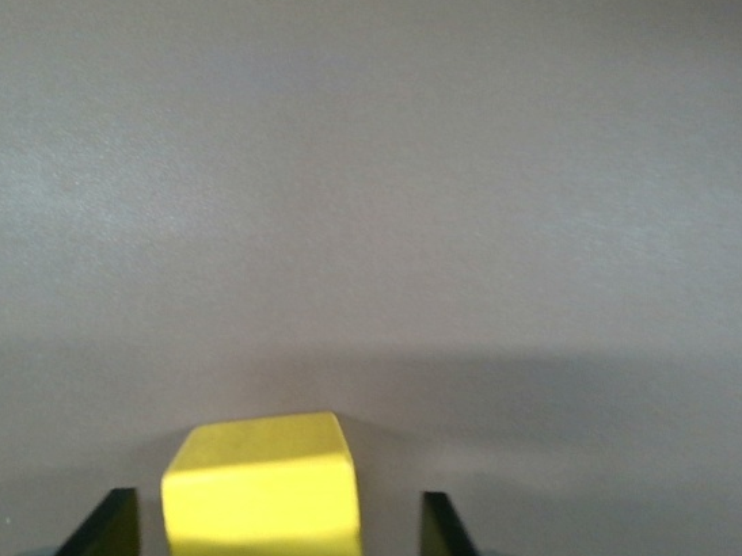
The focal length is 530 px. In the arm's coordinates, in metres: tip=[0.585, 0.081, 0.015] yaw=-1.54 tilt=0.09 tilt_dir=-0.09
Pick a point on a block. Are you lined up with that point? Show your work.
Block: pixel (265, 513)
Where the gripper would land: (284, 509)
Gap right in the image ≈ -0.004 m
Gap up in the image ≈ 0.011 m
Image right, in the arm's axes = (cos(yaw), sin(yaw)) = (cos(-1.54), sin(-1.54)) = (0.031, -1.000)
Image up, in the arm's axes = (-sin(yaw), cos(yaw)) = (1.000, 0.031)
Move = gap right × image right + gap up × image up = -0.004 × (0.031, -1.000) + 0.011 × (1.000, 0.031) = (0.011, 0.004) m
Target = tip + move = (0.585, 0.081) + (0.011, 0.004) = (0.596, 0.085) m
Length of the move = √(0.011² + 0.004²) = 0.012 m
Lined up (within 0.02 m)? 0.012 < 0.02, so yes
